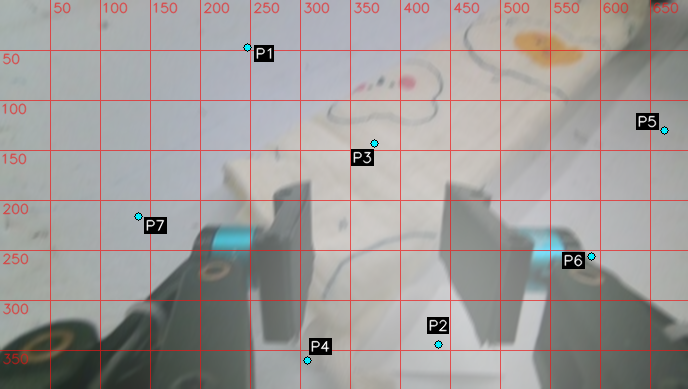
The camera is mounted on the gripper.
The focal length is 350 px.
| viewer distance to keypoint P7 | 14.2 cm |
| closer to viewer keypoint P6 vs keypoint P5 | keypoint P6 |
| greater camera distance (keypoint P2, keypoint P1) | keypoint P1 |
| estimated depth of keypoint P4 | 11.7 cm |
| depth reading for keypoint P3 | 14.1 cm |
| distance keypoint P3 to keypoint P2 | 7.9 cm |
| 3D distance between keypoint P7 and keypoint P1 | 12.2 cm |
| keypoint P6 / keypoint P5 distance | 11.3 cm |
